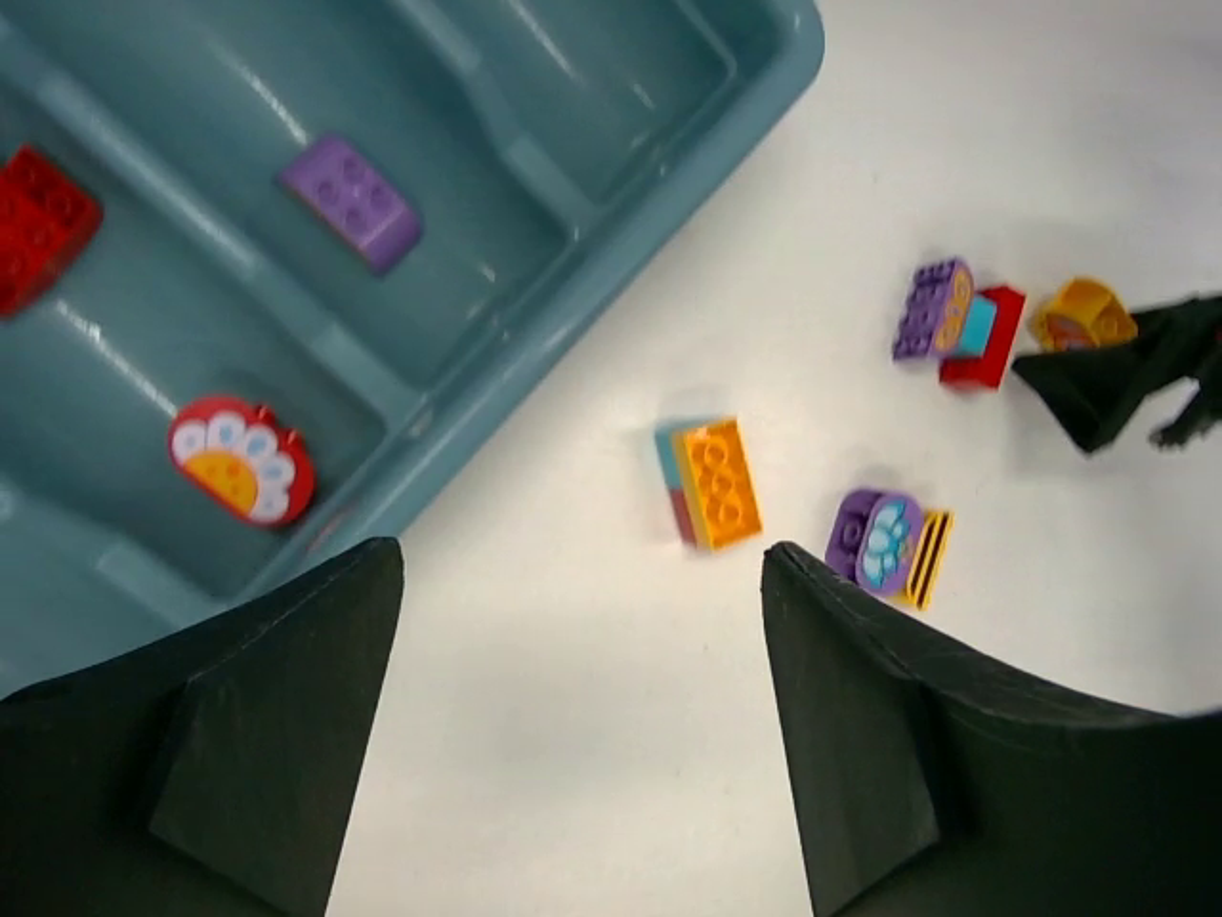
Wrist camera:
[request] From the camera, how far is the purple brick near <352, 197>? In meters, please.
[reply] Around 0.334m.
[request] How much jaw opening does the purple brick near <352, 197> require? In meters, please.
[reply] Around 0.034m.
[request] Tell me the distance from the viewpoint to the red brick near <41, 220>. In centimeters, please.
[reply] Around 29.6cm.
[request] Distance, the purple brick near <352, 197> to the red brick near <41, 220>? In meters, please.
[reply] Around 0.121m.
